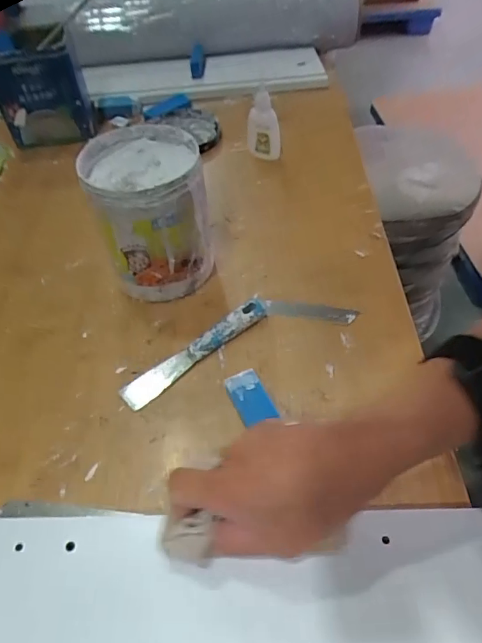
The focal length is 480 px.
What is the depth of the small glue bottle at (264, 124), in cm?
56.1
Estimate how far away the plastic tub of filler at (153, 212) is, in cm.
42.5
